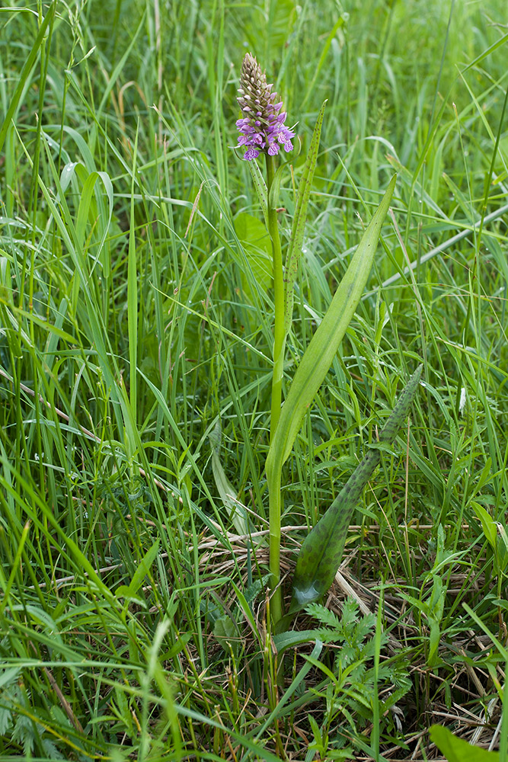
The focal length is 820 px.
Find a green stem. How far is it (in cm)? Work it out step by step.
Position in the image: (276, 386)
Edge pixels: (273, 158), (276, 619)
Size in pixels = √((276 - 273)² + (619 - 158)²) = 461 px
True size ≈ 37.1 cm
Depth = focal length × true size / size in pixels = 820 × 37.1 / 461 = 66.0 cm
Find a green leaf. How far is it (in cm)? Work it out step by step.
Position in the image: (326, 342)
Edge pixels: (269, 479), (394, 175)
Size in pixels = √((394 - 269)² + (479 - 175)²) = 329 px
True size ≈ 25.6 cm
Depth = focal length × true size / size in pixels = 820 × 25.6 / 329 = 63.8 cm
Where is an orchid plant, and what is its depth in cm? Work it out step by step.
Position in the image: (318, 350)
Edge pixels: (250, 53), (323, 593)
Size in pixels = √((323 - 250)² + (593 - 53)²) = 545 px
True size ≈ 42.7 cm
Depth = focal length × true size / size in pixels = 820 × 42.7 / 545 = 64.2 cm
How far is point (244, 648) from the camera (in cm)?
66.6
